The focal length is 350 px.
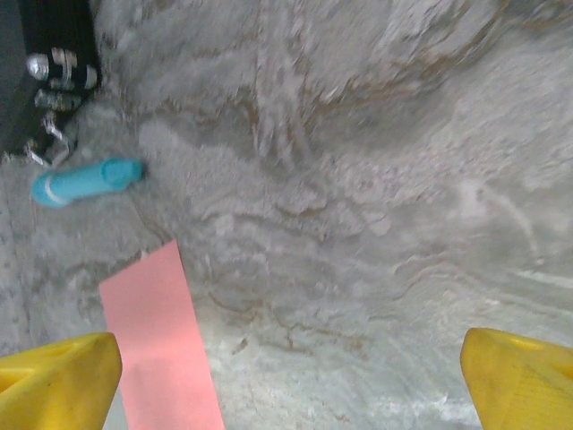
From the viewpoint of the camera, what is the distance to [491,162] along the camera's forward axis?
0.15 m

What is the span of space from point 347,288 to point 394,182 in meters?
0.07

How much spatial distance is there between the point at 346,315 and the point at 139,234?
24.4 cm

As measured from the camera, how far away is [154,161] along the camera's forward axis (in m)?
0.33

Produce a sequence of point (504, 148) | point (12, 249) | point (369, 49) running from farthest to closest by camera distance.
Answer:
point (12, 249), point (369, 49), point (504, 148)

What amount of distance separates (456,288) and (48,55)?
1.362 ft

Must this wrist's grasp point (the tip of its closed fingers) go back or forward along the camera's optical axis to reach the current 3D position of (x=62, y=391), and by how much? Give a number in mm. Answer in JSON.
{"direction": "back", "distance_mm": 21}

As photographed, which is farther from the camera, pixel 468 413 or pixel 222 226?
pixel 222 226

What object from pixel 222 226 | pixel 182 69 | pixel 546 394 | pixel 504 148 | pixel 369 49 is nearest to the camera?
pixel 546 394

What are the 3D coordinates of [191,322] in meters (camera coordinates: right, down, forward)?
(-0.084, 0.094, 0.305)

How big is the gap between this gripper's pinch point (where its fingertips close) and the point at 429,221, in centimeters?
10.3

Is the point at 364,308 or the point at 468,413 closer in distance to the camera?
the point at 468,413

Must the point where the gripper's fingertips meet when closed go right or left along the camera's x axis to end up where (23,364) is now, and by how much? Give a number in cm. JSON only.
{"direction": "left", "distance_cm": 5.7}

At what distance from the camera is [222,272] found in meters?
0.27

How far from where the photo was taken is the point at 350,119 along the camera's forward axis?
0.19 meters

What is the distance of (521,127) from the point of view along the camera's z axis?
0.14 metres

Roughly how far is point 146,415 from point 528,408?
0.41 m

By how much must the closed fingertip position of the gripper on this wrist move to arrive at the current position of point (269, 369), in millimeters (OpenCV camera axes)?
(-14, 73, 151)

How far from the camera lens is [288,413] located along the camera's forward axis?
9.24 inches

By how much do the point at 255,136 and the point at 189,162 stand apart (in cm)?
8.0

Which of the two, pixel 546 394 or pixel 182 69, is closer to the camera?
pixel 546 394

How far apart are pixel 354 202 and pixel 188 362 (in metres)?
0.22

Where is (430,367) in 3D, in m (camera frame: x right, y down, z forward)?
(0.070, 0.075, 0.170)

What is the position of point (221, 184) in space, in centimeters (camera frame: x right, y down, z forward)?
(-5.0, -2.3, 26.4)

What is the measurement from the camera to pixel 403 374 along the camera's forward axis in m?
0.18

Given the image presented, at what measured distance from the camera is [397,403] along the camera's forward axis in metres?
0.18

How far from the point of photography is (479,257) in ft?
0.50
